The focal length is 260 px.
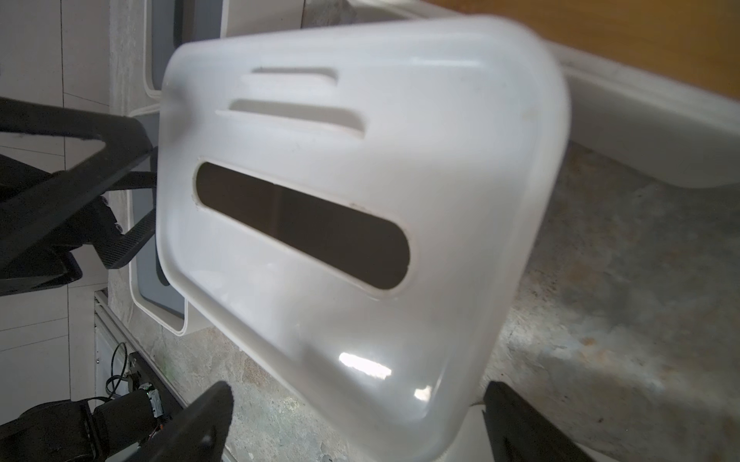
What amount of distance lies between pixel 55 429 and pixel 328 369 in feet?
1.421

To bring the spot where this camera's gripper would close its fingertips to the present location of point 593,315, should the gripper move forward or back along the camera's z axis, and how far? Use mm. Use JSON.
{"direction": "forward", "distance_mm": 28}

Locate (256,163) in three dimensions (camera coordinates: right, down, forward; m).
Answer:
(-0.043, -0.033, 0.111)

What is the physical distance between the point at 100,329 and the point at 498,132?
77.3 cm

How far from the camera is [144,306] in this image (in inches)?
10.56

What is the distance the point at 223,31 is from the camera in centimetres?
16.1

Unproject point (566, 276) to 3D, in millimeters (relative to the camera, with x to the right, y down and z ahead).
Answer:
(103, 14, 127)

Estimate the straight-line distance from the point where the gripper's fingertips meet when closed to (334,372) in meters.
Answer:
0.011

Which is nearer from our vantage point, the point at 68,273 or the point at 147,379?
the point at 68,273

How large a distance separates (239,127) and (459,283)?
0.108 meters

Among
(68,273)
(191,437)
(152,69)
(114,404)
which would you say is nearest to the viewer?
(191,437)

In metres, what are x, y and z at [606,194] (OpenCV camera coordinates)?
(0.113, -0.022, 0.118)

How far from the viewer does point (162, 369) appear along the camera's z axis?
0.396 metres

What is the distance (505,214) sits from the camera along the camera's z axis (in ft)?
0.205

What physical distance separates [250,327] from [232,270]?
0.028 meters

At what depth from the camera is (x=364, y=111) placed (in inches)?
3.19

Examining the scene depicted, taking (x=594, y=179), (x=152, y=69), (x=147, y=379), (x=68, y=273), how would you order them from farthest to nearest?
1. (x=147, y=379)
2. (x=152, y=69)
3. (x=68, y=273)
4. (x=594, y=179)

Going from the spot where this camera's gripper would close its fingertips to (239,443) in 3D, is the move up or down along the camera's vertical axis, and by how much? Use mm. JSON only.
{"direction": "down", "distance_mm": 158}

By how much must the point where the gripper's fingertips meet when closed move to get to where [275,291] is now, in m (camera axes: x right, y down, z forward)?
(-0.036, -0.032, 0.017)

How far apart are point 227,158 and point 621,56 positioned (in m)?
0.143

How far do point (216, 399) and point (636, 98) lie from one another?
148mm

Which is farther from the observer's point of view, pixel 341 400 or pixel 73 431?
pixel 73 431

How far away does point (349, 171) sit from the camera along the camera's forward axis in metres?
0.086

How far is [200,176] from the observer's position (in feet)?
0.459

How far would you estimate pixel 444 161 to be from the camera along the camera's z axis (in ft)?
0.228

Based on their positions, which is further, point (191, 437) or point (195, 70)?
point (195, 70)

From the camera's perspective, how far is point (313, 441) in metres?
0.229
